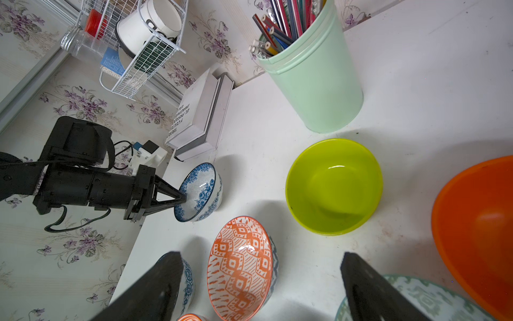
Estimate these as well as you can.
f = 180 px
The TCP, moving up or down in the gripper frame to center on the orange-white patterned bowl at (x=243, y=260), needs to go 17.1 cm down.
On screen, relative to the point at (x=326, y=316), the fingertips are higher.
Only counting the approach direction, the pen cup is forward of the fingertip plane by 17.7 cm.
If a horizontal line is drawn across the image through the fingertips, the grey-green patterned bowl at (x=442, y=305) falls below it.
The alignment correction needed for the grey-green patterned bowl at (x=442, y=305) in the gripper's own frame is 13.6 cm right and 6.2 cm down.
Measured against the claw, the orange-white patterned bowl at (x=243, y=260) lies left.
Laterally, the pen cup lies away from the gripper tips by 6.5 cm right.
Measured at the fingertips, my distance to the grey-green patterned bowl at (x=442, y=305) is 15.1 cm.
